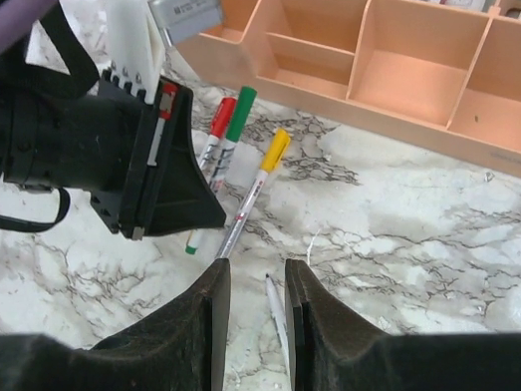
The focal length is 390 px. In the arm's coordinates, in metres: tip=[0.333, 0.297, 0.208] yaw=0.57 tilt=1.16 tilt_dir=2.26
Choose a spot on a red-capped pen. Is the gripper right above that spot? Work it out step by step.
Red-capped pen: pixel (219, 114)
Spot straight below the gripper: (323, 297)
Offset right in the image ≈ -0.089 m
Offset up in the image ≈ 0.170 m
Image right, in the arm's axes = (cos(yaw), sin(yaw)) = (cos(0.57), sin(0.57)) = (0.842, 0.540)
Image up, in the arm's axes = (-sin(yaw), cos(yaw)) = (-0.540, 0.842)
Move = offset right · image right + offset up · image up = -0.089 · (0.842, 0.540) + 0.170 · (-0.540, 0.842) = (-0.167, 0.095) m
New position = tip + move = (0.333, 0.297) + (-0.167, 0.095) = (0.166, 0.392) m
Distance to move = √((-0.167)² + 0.095²) = 0.192 m
Lined up (within 0.02 m)? 0.192 ≥ 0.02, so no
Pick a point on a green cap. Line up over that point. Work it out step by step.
Green cap: pixel (248, 94)
Spot straight below the gripper: (323, 297)
Offset right in the image ≈ -0.037 m
Offset up in the image ≈ 0.139 m
Image right, in the arm's axes = (cos(yaw), sin(yaw)) = (cos(0.57), sin(0.57)) = (0.842, 0.540)
Image up, in the arm's axes = (-sin(yaw), cos(yaw)) = (-0.540, 0.842)
Move = offset right · image right + offset up · image up = -0.037 · (0.842, 0.540) + 0.139 · (-0.540, 0.842) = (-0.106, 0.097) m
New position = tip + move = (0.333, 0.297) + (-0.106, 0.097) = (0.227, 0.394) m
Distance to move = √((-0.106)² + 0.097²) = 0.144 m
Lined up already (within 0.02 m)? 0.144 ≥ 0.02, so no
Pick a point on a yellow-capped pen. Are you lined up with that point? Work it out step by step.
Yellow-capped pen: pixel (281, 141)
Spot straight below the gripper: (323, 297)
Offset right in the image ≈ -0.030 m
Offset up in the image ≈ 0.137 m
Image right, in the arm's axes = (cos(yaw), sin(yaw)) = (cos(0.57), sin(0.57)) = (0.842, 0.540)
Image up, in the arm's axes = (-sin(yaw), cos(yaw)) = (-0.540, 0.842)
Move = offset right · image right + offset up · image up = -0.030 · (0.842, 0.540) + 0.137 · (-0.540, 0.842) = (-0.099, 0.099) m
New position = tip + move = (0.333, 0.297) + (-0.099, 0.099) = (0.234, 0.396) m
Distance to move = √((-0.099)² + 0.099²) = 0.140 m
Lined up (within 0.02 m)? 0.140 ≥ 0.02, so no
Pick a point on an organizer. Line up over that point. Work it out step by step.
Organizer: pixel (487, 89)
Spot straight below the gripper: (323, 297)
Offset right in the image ≈ 0.143 m
Offset up in the image ≈ 0.162 m
Image right, in the arm's axes = (cos(yaw), sin(yaw)) = (cos(0.57), sin(0.57)) = (0.842, 0.540)
Image up, in the arm's axes = (-sin(yaw), cos(yaw)) = (-0.540, 0.842)
Move = offset right · image right + offset up · image up = 0.143 · (0.842, 0.540) + 0.162 · (-0.540, 0.842) = (0.033, 0.214) m
New position = tip + move = (0.333, 0.297) + (0.033, 0.214) = (0.366, 0.511) m
Distance to move = √(0.033² + 0.214²) = 0.217 m
Lined up already (within 0.02 m)? 0.217 ≥ 0.02, so no
